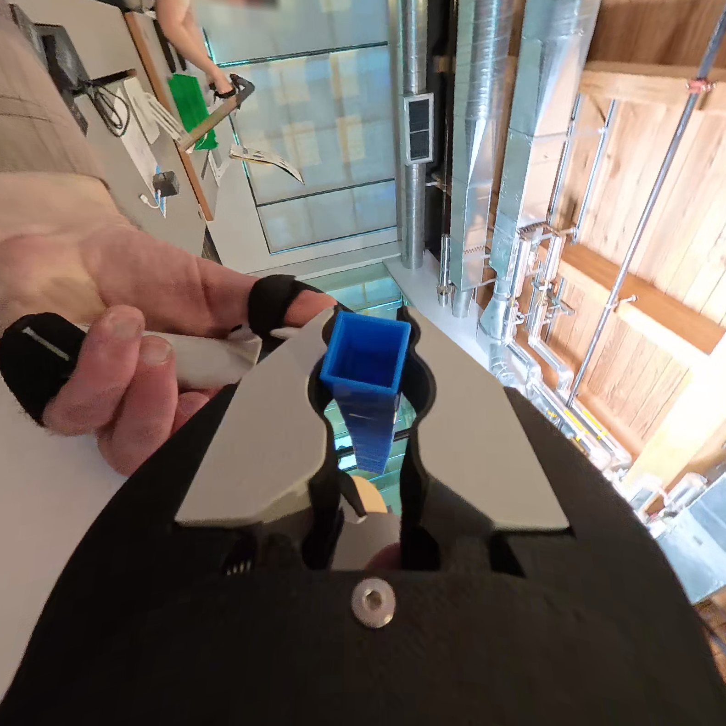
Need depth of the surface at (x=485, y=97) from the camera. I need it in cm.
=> 284.1 cm.
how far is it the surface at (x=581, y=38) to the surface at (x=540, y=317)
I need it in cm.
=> 195.4 cm.
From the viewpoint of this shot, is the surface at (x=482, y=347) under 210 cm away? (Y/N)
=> N.
